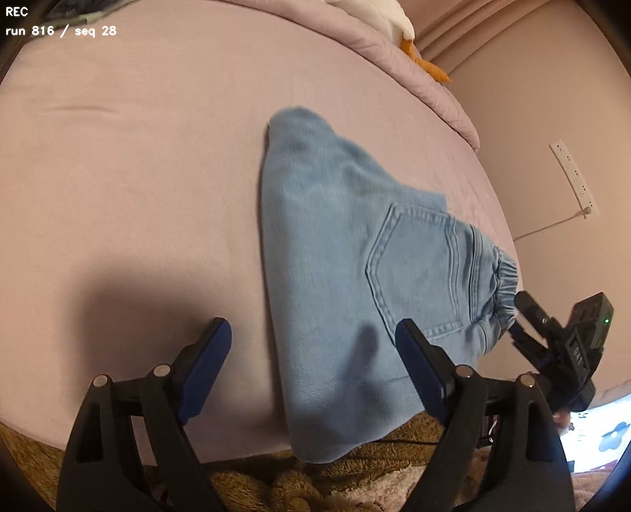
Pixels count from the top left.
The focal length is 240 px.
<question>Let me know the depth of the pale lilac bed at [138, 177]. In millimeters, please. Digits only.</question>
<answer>105</answer>
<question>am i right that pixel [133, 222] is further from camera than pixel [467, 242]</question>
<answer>No.</answer>
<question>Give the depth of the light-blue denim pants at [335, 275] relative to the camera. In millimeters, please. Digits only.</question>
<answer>127</answer>
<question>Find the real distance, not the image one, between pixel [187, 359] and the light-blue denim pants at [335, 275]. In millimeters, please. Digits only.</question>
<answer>83</answer>
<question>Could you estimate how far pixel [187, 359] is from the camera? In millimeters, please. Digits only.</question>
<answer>70</answer>
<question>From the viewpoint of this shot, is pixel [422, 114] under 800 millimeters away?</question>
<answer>Yes.</answer>
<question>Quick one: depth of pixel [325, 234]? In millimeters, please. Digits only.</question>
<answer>132</answer>
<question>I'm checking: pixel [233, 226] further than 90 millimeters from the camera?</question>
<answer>Yes.</answer>
